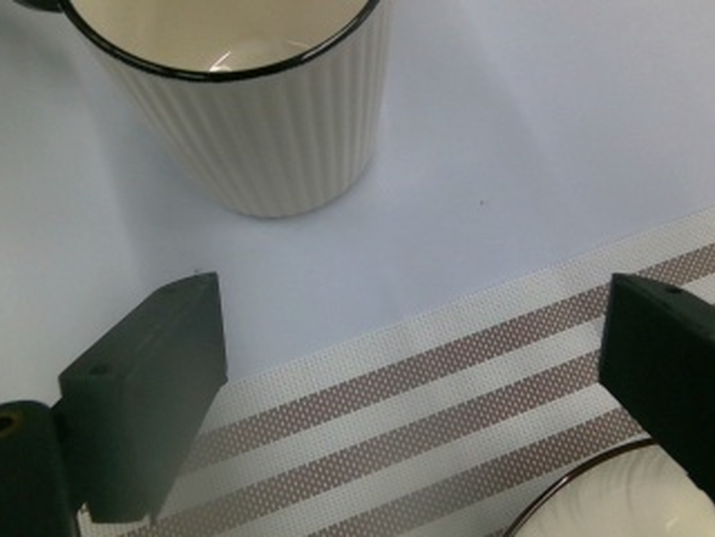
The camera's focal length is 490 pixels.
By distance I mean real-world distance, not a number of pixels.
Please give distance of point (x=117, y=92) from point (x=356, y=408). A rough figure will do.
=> 172 mm.
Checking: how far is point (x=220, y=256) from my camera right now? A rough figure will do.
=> 197 mm.
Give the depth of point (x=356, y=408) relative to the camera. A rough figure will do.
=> 182 mm.
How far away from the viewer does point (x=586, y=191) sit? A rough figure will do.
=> 207 mm.
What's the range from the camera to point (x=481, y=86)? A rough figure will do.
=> 220 mm.
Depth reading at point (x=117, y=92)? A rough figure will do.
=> 217 mm.
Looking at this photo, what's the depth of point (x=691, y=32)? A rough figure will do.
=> 229 mm.
